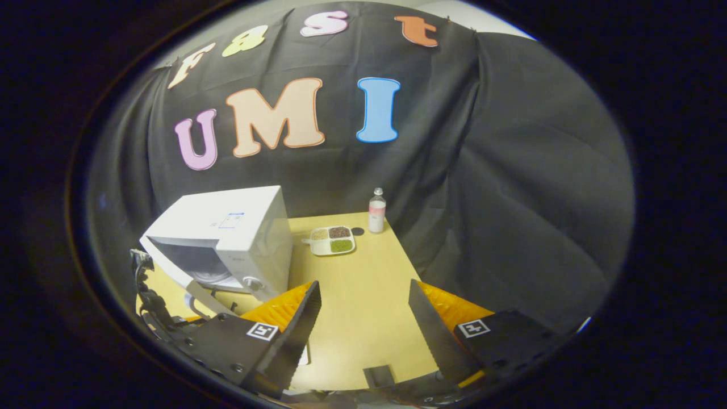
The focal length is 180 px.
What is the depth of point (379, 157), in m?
0.68
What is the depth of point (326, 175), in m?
0.68
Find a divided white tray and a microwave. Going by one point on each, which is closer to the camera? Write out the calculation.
Divided white tray: pixel (333, 240), depth ≈ 63.8 cm
Microwave: pixel (227, 227), depth ≈ 30.7 cm
Depths: 30.7 < 63.8
Closer to the camera: microwave
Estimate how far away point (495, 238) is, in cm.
56.1
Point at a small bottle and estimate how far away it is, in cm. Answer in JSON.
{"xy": [376, 211], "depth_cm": 62.6}
